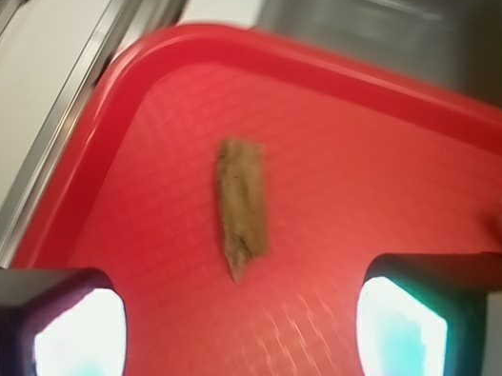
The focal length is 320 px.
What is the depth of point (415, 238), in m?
0.156
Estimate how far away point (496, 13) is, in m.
0.202
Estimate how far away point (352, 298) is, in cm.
15.0
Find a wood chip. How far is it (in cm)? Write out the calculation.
Position in the image: (242, 204)
Opposite edges: (237, 140), (245, 267)
Size in pixels = √((245 - 237)² + (267 - 140)²) = 127 px
Real size ≈ 6.4 cm
Depth = focal length × real size / size in pixels = 320 × 6.4 / 127 = 16.1 cm
